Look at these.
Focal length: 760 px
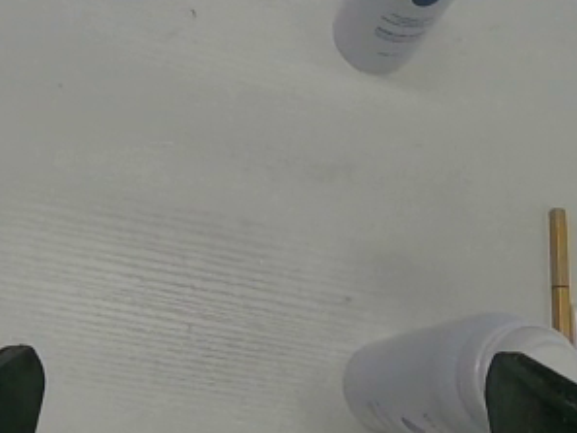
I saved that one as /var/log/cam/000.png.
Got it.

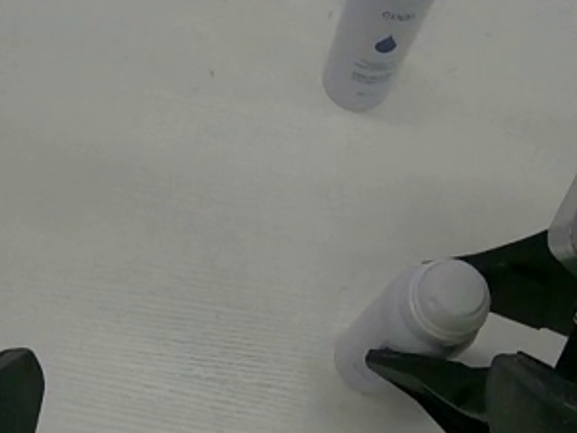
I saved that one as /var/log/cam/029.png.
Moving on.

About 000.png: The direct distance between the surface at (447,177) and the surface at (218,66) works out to 0.125 m.
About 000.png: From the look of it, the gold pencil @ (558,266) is 0.375 m from the camera.
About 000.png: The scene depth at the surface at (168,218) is 0.352 m.
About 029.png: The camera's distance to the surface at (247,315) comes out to 0.429 m.
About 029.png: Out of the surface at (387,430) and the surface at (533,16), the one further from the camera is the surface at (533,16).
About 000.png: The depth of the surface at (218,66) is 0.375 m.
